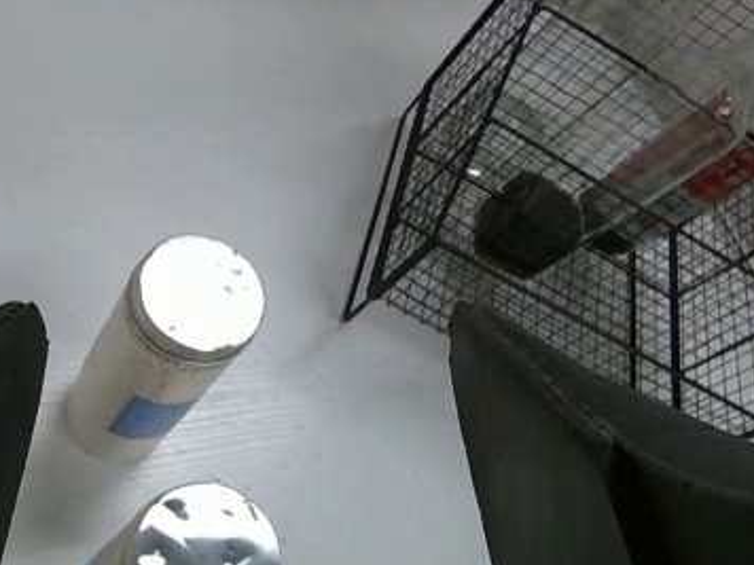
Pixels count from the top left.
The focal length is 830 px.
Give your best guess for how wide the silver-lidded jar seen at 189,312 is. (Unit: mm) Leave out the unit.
56
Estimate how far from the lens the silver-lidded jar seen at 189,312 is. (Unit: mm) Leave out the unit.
344
